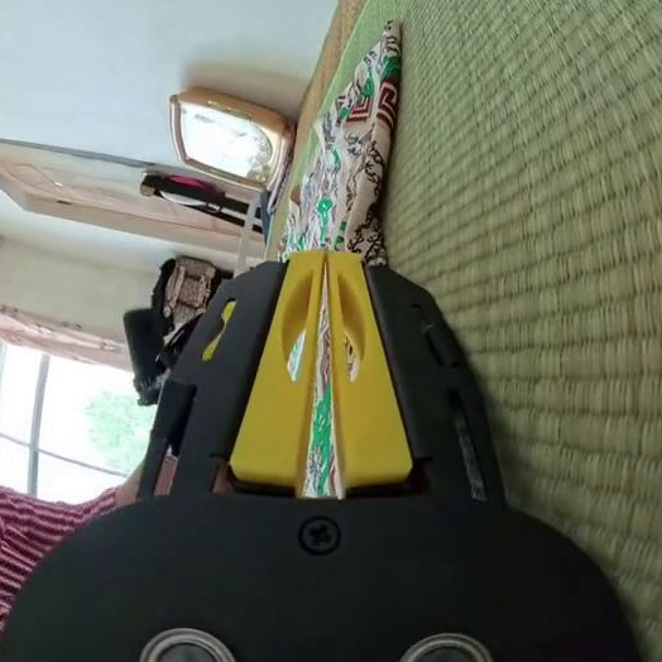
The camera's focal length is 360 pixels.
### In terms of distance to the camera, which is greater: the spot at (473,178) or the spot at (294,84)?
spot at (294,84)

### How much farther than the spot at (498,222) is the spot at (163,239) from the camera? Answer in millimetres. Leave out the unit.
2150

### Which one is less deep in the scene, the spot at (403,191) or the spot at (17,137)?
spot at (403,191)

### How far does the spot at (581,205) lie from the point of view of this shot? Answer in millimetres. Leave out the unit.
87

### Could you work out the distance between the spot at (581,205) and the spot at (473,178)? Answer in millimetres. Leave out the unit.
65

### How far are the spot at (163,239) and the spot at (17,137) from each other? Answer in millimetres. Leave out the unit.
1232

